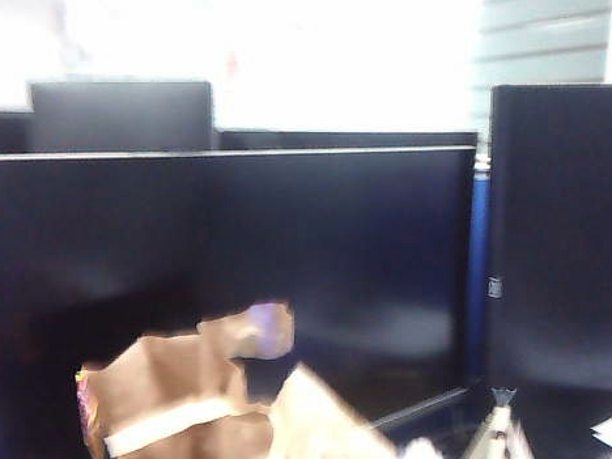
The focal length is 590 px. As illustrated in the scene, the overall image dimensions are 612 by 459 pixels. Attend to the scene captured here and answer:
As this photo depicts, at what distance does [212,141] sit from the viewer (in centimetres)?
83.8

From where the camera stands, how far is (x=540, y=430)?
2.770 feet

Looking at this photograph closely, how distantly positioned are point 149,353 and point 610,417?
0.718 m

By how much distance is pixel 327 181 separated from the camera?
669 millimetres

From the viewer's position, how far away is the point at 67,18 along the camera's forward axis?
2.176m

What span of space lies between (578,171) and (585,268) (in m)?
0.134

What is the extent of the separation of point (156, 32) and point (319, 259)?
192.8 cm

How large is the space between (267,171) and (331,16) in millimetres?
1599

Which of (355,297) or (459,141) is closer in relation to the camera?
(355,297)

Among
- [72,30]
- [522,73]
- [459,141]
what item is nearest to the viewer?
[459,141]

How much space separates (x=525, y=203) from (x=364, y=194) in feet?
0.758

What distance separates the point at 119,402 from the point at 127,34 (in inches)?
83.44

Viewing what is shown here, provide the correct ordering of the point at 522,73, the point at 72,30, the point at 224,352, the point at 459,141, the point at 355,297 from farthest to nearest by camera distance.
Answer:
the point at 72,30
the point at 522,73
the point at 459,141
the point at 355,297
the point at 224,352

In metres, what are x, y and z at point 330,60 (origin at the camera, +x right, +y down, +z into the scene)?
(0.084, -0.585, 2.087)

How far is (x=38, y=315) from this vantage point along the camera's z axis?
0.493 meters

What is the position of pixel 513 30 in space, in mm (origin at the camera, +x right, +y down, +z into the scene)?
(599, -574, 1746)

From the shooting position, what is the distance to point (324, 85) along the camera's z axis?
2110mm

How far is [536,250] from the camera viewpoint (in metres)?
0.796

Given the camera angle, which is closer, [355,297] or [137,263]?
[137,263]

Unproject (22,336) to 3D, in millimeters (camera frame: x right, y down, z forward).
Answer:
(-232, 88, 488)

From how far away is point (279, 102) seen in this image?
7.376 ft

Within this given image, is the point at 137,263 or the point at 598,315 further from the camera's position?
the point at 598,315

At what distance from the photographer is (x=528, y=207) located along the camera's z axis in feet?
2.570
